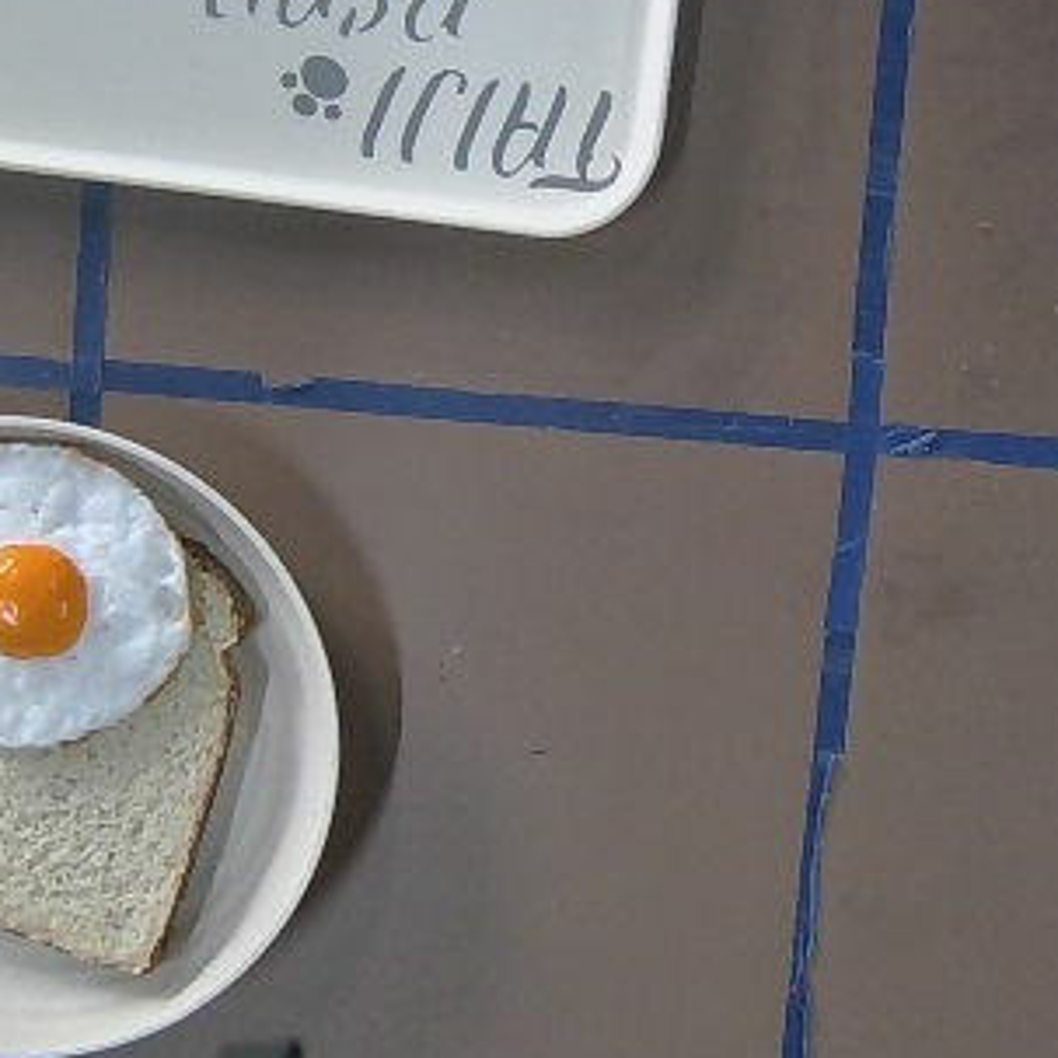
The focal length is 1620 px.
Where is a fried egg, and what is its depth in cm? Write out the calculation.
Location: (40, 577)
Edge pixels: (40, 445), (40, 745)
Span in pixels = 745 − 445 = 300 px
Real span ≈ 9.1 cm
Distance = focal length × real span ÷ span in pixels = 1620 × 9.1 ÷ 300 = 49.1 cm
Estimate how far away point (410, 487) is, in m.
0.511
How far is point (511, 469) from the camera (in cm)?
51.0
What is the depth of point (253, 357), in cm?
50.8
